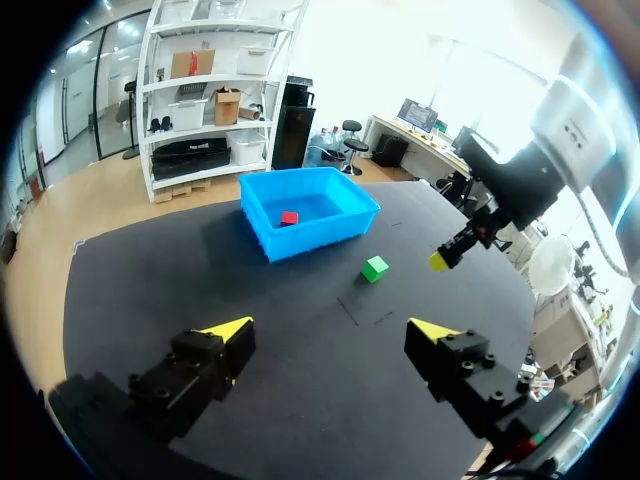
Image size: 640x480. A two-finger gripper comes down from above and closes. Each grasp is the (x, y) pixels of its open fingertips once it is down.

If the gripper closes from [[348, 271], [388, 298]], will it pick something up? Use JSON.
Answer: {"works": false, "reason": "misses"}

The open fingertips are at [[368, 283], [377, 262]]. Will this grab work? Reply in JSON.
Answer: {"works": true}

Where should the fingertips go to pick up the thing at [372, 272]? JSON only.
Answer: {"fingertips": [[356, 269], [387, 274]]}

